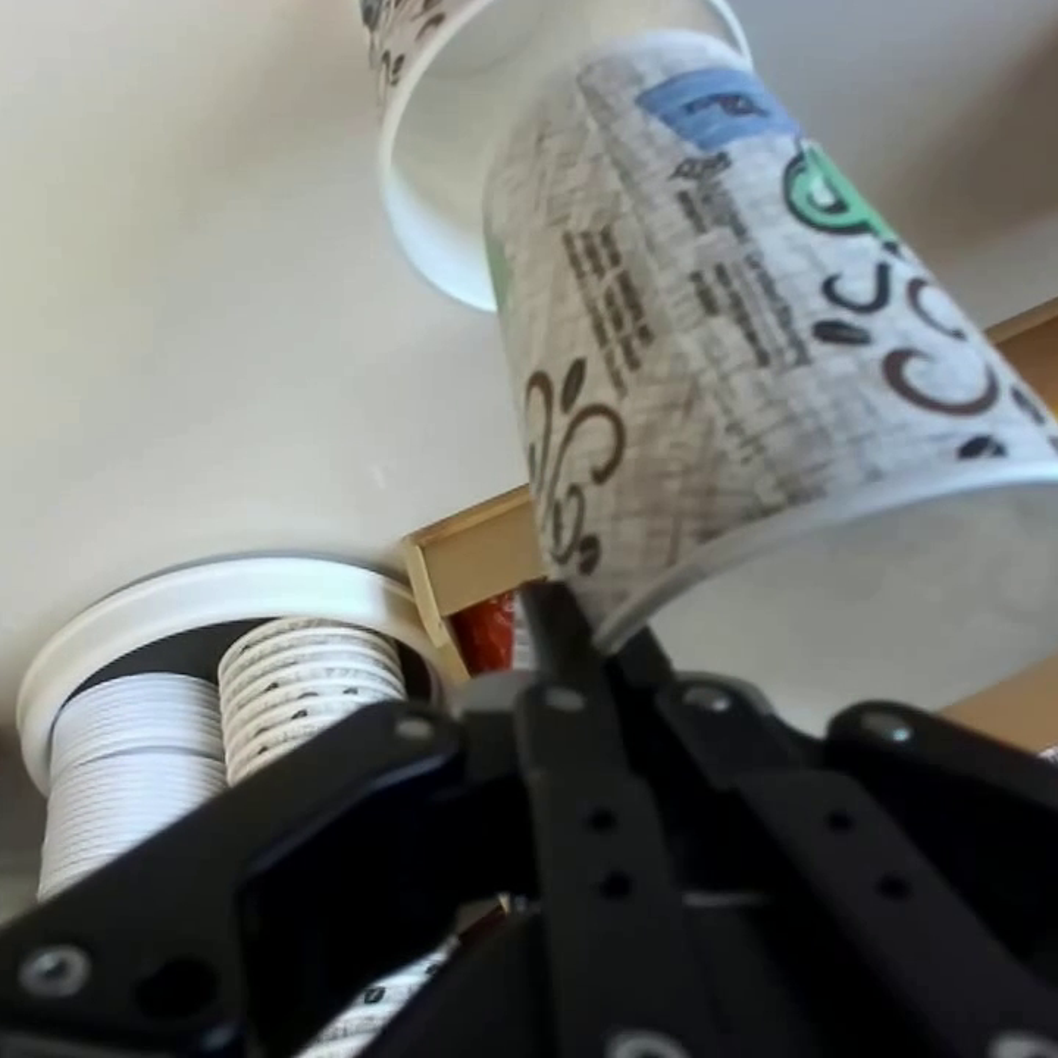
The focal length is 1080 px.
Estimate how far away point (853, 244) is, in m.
0.159
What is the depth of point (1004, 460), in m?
0.132
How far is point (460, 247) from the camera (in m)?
0.269
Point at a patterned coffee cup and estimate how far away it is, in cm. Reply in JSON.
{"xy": [717, 324], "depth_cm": 15.3}
